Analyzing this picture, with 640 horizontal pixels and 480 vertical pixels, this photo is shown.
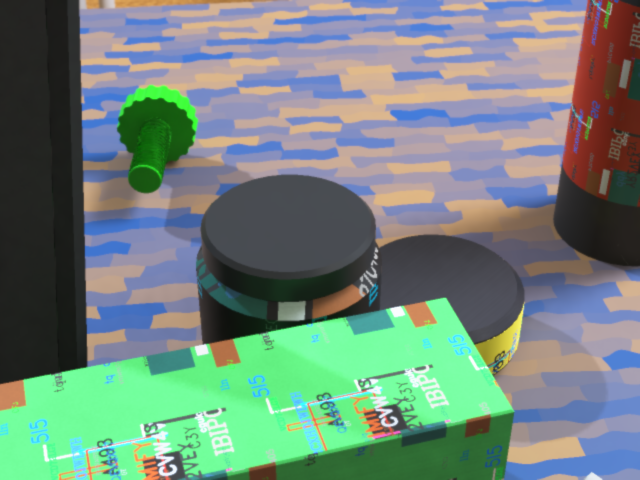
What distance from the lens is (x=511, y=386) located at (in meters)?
0.526

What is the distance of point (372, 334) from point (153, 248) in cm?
23.9

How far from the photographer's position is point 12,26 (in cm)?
40.7

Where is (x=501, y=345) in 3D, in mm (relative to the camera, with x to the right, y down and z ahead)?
(86, 50, 517)

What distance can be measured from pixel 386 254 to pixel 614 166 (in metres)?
0.129

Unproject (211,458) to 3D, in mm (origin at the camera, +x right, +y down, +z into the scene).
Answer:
(-35, 71, 356)

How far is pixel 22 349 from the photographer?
18.50 inches

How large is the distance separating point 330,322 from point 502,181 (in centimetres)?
28.7

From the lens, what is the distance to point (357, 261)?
0.424 metres

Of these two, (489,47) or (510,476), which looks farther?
(489,47)

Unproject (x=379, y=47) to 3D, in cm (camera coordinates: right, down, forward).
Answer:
(4.4, -14.2, 80.9)

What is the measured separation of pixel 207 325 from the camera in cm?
44.8

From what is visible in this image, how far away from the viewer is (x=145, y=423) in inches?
14.49

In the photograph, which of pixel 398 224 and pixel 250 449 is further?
pixel 398 224

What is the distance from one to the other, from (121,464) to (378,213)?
12.41 inches

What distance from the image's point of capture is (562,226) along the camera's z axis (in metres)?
0.617

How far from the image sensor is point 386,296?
0.525 m

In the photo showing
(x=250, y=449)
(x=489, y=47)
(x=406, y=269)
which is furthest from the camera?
(x=489, y=47)

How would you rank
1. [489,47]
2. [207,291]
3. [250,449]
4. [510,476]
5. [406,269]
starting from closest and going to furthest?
[250,449] → [207,291] → [510,476] → [406,269] → [489,47]

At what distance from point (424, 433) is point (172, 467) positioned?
8.4cm

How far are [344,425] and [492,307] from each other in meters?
0.171

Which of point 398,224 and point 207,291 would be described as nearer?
point 207,291

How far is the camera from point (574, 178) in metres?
0.593
